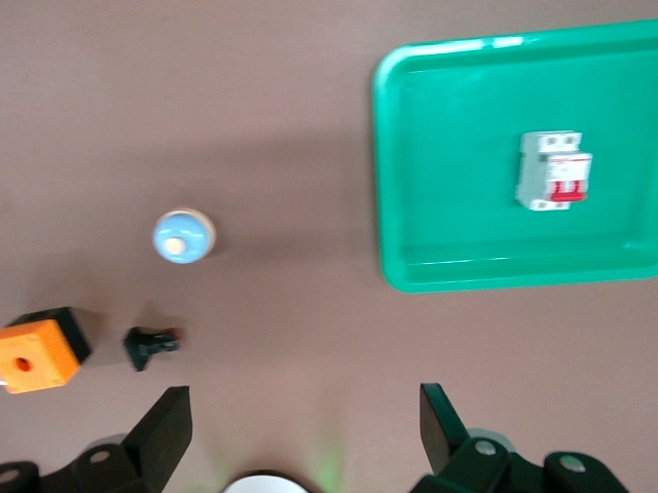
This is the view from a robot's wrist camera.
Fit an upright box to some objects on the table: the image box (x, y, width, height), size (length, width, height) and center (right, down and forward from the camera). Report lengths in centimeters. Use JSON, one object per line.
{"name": "blue round knob", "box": [152, 208, 64, 56], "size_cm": [6.2, 5.4, 4.1], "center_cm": [-16.2, -1.4, 45.5]}
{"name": "black plastic part", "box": [123, 327, 56, 45], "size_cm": [5.8, 4.8, 3.4], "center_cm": [-22.7, 12.7, 51.7]}

